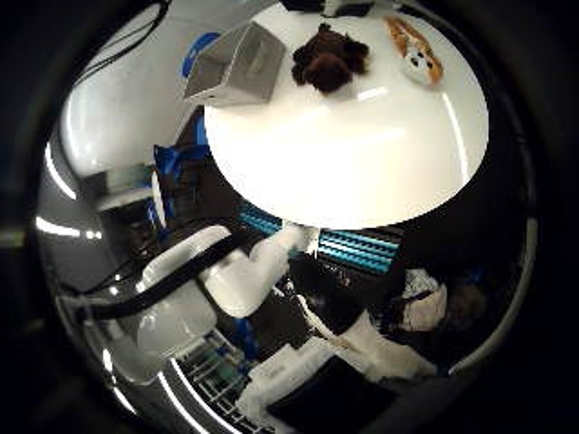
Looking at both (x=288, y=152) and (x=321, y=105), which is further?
(x=288, y=152)

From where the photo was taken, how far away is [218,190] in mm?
2056

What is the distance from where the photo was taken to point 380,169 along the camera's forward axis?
0.246 meters

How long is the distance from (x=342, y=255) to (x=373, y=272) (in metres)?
0.119

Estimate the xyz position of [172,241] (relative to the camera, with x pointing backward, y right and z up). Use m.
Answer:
(-3.786, -3.906, -0.928)

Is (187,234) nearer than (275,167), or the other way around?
(275,167)

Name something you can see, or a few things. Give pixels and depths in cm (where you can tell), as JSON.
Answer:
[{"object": "grey container", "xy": [237, 69]}, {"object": "brown toy", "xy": [330, 60]}, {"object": "white table", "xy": [362, 154], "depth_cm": 25.9}, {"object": "orange toy", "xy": [415, 53]}]

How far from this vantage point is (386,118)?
0.679 feet

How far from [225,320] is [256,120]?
5.300 m

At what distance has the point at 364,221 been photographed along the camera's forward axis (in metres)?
0.294

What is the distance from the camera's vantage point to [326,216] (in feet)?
1.125

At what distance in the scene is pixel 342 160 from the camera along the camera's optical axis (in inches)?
11.25

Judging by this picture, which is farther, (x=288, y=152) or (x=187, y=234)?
(x=187, y=234)

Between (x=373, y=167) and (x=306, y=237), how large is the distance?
251 mm

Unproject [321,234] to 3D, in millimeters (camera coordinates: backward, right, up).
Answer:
(-431, 111, -64)

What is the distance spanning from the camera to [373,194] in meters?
0.269

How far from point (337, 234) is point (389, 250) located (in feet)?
0.553

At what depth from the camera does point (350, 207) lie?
0.999 ft
